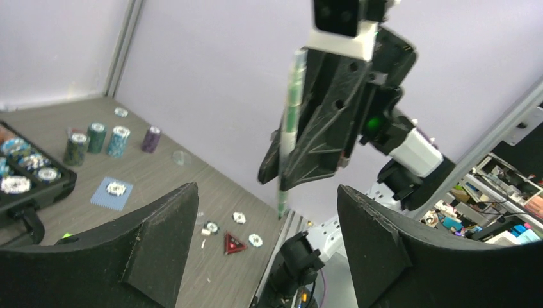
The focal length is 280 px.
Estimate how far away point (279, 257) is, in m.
0.676
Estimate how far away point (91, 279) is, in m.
0.061
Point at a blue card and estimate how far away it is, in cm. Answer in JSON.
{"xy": [102, 199], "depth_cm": 57.8}
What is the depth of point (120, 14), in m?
0.796
